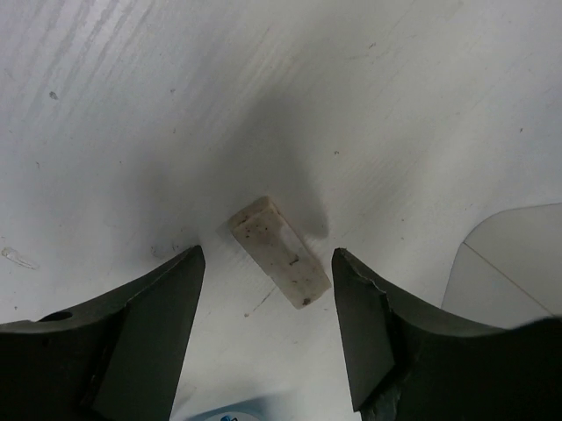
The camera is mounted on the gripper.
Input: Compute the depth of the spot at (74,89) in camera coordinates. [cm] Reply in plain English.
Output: From where the picture was taken, the spot at (74,89) is about 11.1 centimetres away.
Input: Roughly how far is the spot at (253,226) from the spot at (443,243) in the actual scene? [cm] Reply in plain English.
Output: The direct distance between the spot at (253,226) and the spot at (443,243) works out to 10.1 centimetres.
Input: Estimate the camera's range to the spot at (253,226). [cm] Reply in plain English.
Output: The spot at (253,226) lies at roughly 13.6 centimetres from the camera.
